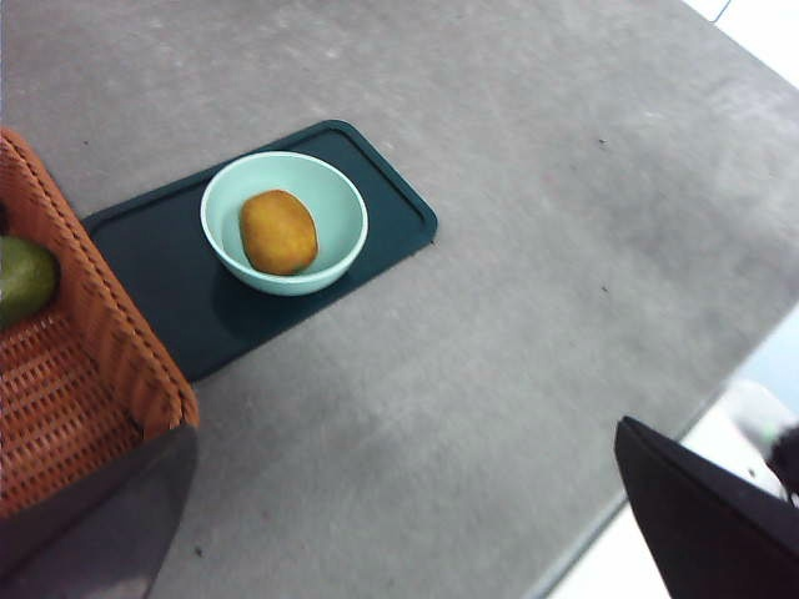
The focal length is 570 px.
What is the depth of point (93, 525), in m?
0.088
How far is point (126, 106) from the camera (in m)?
0.518
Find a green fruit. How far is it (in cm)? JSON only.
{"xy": [29, 267], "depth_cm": 36.2}
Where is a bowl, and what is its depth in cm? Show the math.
Position in the image: (328, 194)
Endpoints: (228, 165), (340, 276)
Size in the image = √((340 - 228)² + (276 - 165)²) = 158 px
Real size ≈ 12.4 cm
Depth = focal length × real size / size in the image = 570 × 12.4 / 158 = 44.7 cm
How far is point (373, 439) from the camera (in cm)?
41.0
